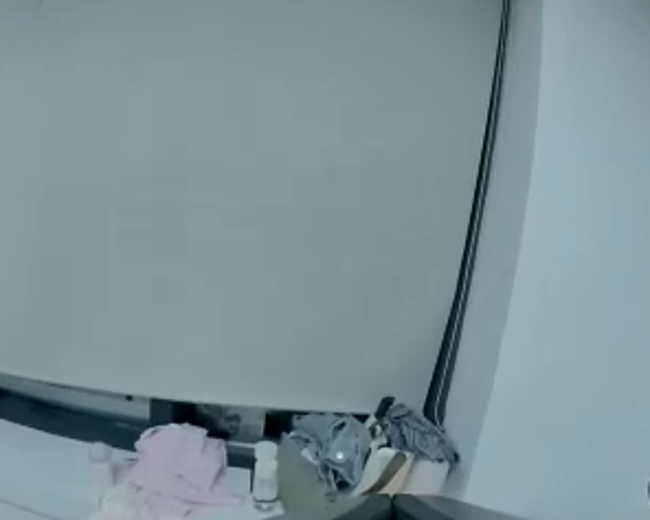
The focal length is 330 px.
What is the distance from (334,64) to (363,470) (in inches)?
43.41

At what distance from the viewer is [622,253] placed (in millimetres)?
760

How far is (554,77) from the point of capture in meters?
0.79

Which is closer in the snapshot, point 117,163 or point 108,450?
point 108,450

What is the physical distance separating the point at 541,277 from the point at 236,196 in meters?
0.82

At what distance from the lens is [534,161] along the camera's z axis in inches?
29.96

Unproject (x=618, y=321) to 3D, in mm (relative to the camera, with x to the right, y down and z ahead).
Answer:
(865, 143, 739)

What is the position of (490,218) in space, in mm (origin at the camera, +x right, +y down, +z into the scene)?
(473, -138, 898)

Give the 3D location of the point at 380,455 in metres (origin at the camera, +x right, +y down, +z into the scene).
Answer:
(0.118, 0.449, 0.668)

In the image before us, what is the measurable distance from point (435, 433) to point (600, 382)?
21.26 inches

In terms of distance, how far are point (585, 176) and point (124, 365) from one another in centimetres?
138.1

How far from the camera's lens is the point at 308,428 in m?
0.84

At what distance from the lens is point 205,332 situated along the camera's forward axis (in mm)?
874

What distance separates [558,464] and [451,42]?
1.39 m

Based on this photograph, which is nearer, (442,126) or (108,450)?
(108,450)

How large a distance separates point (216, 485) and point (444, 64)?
1436 mm

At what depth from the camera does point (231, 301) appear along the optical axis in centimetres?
88.7

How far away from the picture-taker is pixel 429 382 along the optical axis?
0.94m

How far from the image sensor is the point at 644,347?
29.05 inches

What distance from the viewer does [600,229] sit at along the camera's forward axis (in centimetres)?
75.9

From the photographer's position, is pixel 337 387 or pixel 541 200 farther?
pixel 337 387
